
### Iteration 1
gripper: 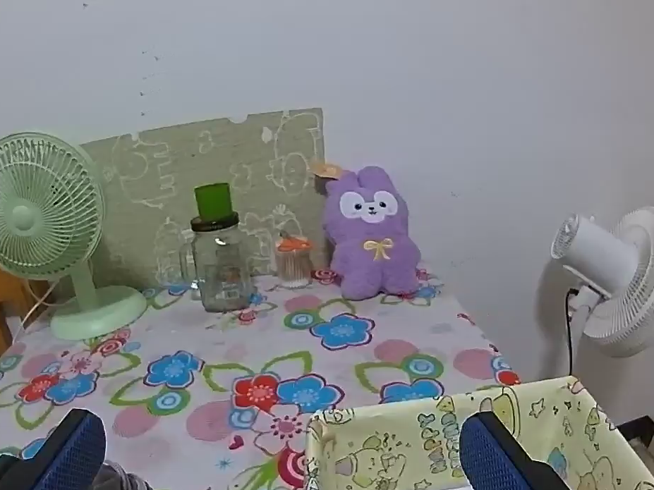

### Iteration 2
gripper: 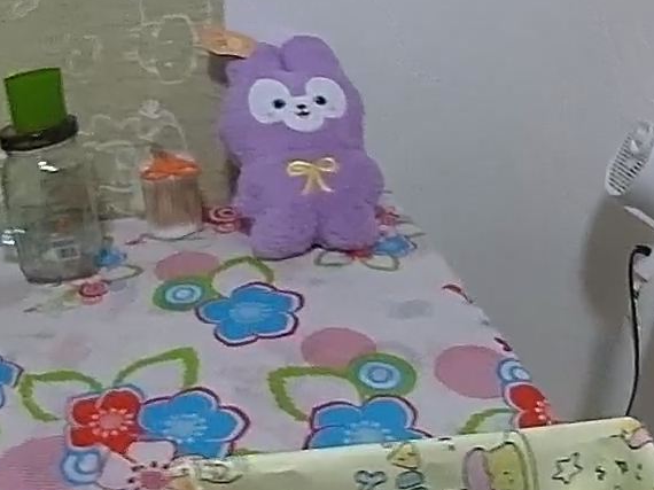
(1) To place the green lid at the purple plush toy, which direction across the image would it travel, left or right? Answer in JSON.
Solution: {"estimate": "right"}
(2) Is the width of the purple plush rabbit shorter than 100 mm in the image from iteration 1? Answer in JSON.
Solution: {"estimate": false}
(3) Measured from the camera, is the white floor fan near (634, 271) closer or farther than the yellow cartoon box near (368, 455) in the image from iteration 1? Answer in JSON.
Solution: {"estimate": "farther"}
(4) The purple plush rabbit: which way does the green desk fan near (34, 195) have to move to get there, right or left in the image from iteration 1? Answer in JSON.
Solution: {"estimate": "right"}
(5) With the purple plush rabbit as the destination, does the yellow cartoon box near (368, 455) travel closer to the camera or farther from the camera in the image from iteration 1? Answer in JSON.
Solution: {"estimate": "farther"}
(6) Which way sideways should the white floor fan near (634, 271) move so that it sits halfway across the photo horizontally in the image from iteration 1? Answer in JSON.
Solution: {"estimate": "left"}
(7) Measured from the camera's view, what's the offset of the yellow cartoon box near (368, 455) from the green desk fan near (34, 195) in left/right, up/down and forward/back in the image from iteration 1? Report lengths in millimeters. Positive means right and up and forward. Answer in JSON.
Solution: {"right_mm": 383, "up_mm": -239, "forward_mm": -222}
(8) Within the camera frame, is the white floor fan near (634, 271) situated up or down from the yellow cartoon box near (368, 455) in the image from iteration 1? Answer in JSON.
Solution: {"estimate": "up"}
